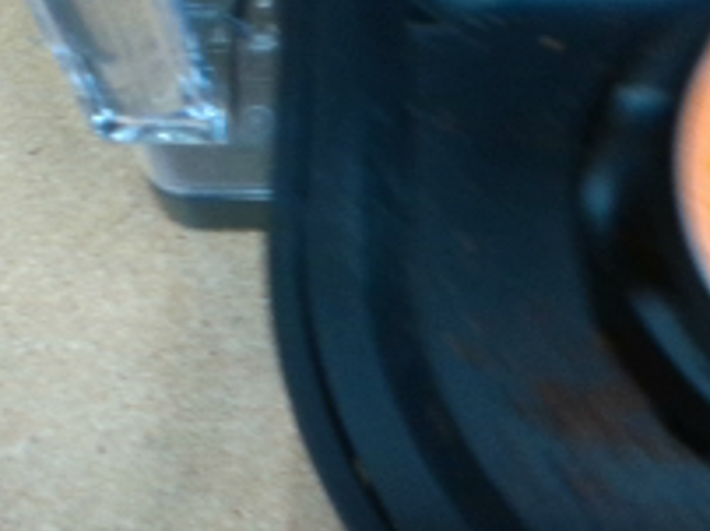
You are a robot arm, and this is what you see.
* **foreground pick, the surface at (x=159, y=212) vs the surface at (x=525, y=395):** the surface at (x=525, y=395)
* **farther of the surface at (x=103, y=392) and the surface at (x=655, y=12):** the surface at (x=103, y=392)
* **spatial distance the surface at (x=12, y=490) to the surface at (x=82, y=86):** 7.4 inches
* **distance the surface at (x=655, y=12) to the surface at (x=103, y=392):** 11.6 inches
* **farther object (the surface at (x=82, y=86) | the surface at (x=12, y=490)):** the surface at (x=12, y=490)
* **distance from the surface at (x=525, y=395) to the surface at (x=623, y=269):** 0.6 inches
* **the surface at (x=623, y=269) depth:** 3.8 inches
